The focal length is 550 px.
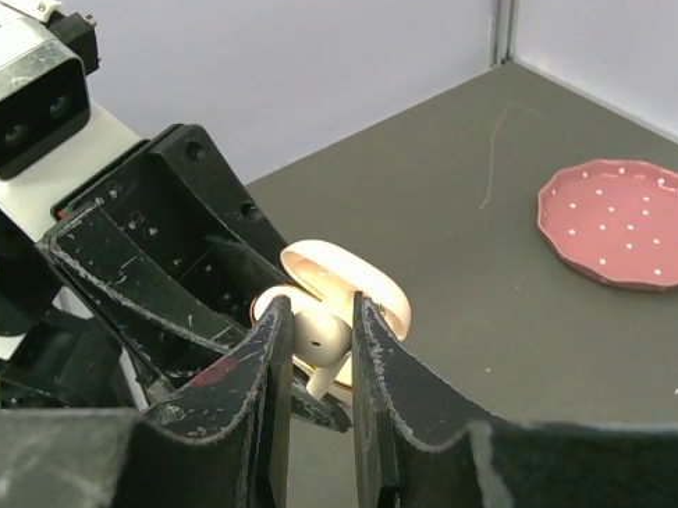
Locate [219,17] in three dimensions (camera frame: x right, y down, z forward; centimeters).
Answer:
(-14.3, -28.3, 63.9)

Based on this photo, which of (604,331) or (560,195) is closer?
(604,331)

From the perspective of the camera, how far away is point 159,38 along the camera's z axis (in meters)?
0.618

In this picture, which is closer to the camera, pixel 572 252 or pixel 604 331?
pixel 604 331

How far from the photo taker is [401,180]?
71.2 cm

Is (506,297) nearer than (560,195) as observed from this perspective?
Yes

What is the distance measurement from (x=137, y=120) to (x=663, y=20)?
66.5 centimetres

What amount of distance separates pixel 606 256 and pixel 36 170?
1.782 ft

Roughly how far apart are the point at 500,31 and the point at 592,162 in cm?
34.7

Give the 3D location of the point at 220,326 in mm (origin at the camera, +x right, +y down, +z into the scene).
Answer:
(-42, 26, 197)

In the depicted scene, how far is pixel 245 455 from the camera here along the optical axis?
6.3 cm

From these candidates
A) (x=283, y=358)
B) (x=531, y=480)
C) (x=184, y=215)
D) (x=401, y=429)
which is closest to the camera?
(x=531, y=480)

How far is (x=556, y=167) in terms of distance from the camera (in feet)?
2.270

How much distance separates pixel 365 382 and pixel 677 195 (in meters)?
0.651

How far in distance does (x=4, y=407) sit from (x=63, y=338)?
63 millimetres

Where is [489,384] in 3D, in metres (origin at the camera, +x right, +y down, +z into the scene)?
(0.137, 0.119, 0.501)

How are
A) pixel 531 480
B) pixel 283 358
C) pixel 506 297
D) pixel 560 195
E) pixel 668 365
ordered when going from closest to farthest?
pixel 531 480, pixel 283 358, pixel 668 365, pixel 506 297, pixel 560 195

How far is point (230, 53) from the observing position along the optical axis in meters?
0.673

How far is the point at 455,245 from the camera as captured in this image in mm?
622

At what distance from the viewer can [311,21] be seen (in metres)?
0.706

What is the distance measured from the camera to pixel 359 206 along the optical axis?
27.02 inches

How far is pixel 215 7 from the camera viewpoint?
0.630m

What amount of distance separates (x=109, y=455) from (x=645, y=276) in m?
0.609
